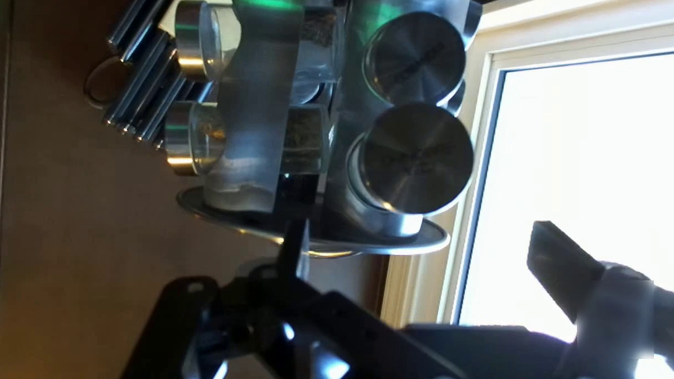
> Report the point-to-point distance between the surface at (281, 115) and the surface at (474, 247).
about 0.530 m
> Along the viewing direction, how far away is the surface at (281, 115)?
about 0.231 m
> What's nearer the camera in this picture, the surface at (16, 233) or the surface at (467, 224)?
the surface at (16, 233)
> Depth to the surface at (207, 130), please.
about 0.235 m
